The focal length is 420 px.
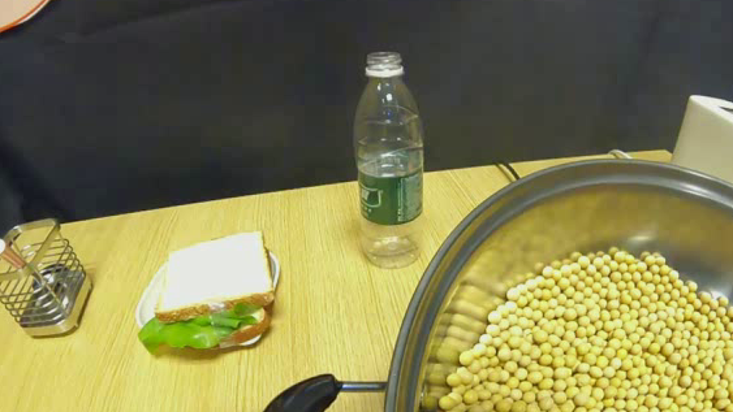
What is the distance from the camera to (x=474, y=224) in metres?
0.167

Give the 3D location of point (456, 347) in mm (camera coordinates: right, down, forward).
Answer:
(42, 74, 177)

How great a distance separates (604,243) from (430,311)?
144 millimetres

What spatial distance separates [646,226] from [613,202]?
0.037 metres

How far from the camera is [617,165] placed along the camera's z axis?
194 millimetres

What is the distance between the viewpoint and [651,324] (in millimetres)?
180

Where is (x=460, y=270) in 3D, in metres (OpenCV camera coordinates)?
(0.037, 0.028, 0.155)

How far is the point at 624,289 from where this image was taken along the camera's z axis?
202mm

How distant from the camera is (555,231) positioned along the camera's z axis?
201 mm

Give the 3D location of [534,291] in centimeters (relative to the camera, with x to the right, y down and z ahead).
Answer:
(9.1, 5.1, 20.5)

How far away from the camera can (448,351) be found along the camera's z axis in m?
0.173

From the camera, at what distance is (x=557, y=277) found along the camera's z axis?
0.209 metres

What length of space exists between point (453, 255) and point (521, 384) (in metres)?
0.081

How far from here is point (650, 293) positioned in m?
0.196

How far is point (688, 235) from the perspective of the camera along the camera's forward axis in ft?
0.647
